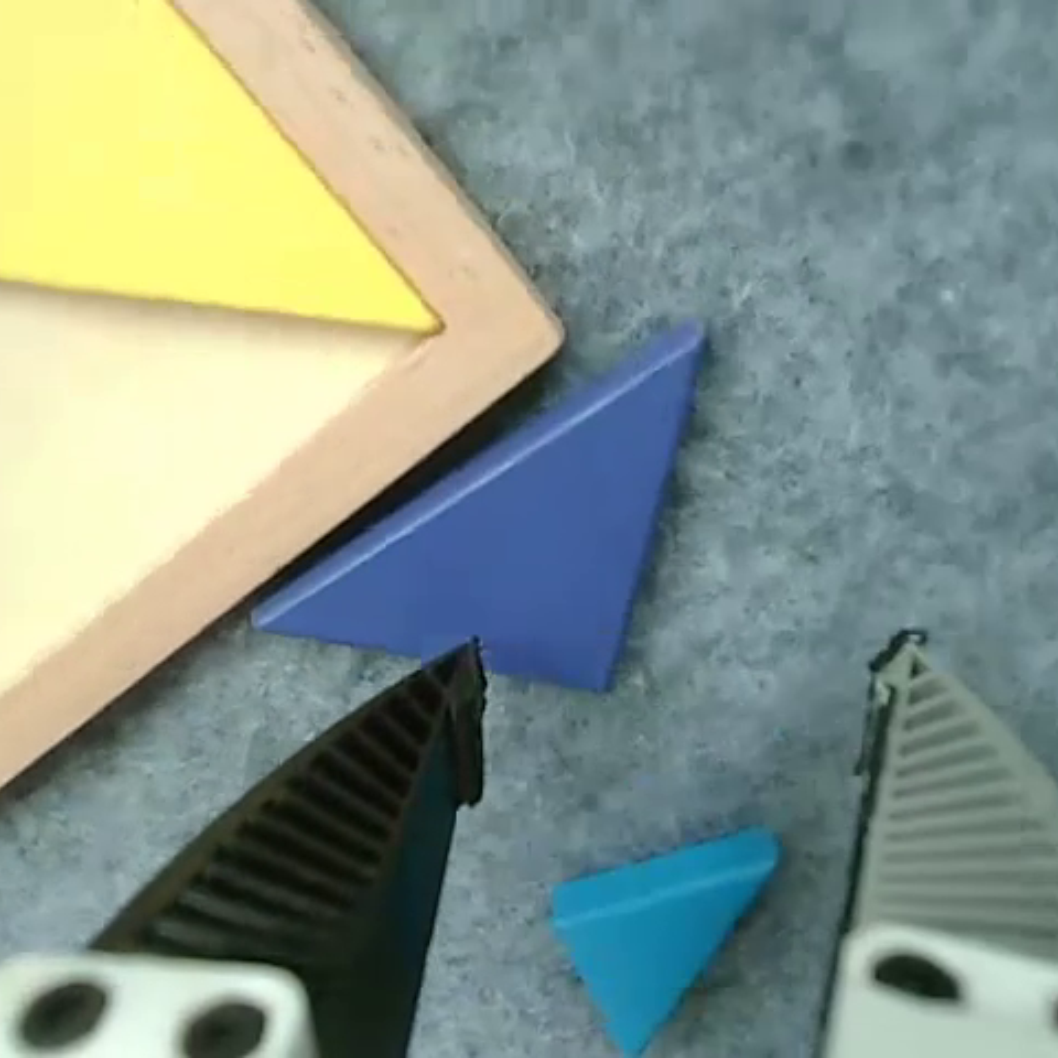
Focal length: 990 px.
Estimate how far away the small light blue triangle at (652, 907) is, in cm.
14.6
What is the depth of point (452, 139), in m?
0.108
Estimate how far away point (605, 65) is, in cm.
10.5
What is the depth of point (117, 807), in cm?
14.9
